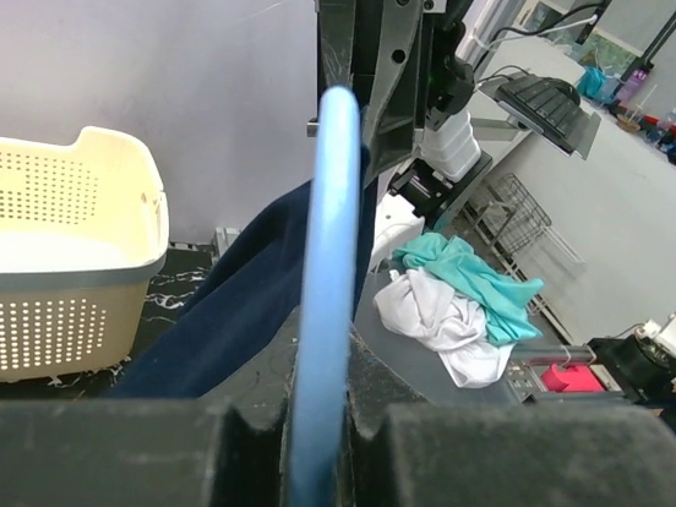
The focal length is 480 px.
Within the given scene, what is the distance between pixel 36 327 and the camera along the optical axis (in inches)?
18.77

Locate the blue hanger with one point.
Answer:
(326,229)

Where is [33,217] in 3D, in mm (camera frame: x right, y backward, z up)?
(-432, -666, 51)

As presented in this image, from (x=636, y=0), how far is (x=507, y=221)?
4.456 ft

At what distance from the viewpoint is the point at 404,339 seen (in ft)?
2.811

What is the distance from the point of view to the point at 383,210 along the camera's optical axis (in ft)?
2.151

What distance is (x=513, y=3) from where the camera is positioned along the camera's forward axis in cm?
70.0

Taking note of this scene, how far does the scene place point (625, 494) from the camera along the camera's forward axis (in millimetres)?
29

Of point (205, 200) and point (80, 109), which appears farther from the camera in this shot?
point (205, 200)

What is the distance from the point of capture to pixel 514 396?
86.6 centimetres

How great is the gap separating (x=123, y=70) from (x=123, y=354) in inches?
14.86

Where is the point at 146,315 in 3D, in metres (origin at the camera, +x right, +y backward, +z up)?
(-0.273, -0.675, -0.088)

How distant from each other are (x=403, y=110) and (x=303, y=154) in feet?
1.789

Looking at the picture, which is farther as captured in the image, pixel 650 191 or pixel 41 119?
pixel 650 191

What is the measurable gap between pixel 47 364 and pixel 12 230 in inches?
9.80

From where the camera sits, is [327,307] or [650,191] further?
[650,191]

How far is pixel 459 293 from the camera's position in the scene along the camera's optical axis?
920 millimetres

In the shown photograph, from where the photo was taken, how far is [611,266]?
2.347m
